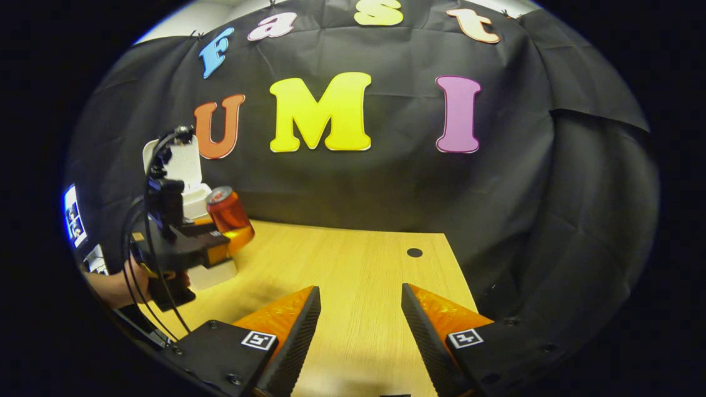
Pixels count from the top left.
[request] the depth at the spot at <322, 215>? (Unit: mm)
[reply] 725
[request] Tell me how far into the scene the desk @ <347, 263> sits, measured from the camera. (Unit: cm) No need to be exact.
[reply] 57
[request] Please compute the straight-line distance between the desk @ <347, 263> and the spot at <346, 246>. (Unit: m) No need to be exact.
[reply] 0.09
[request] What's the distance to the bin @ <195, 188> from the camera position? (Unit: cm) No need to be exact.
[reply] 48
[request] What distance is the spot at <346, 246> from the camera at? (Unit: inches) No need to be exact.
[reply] 26
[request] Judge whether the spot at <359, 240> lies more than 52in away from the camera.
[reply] no
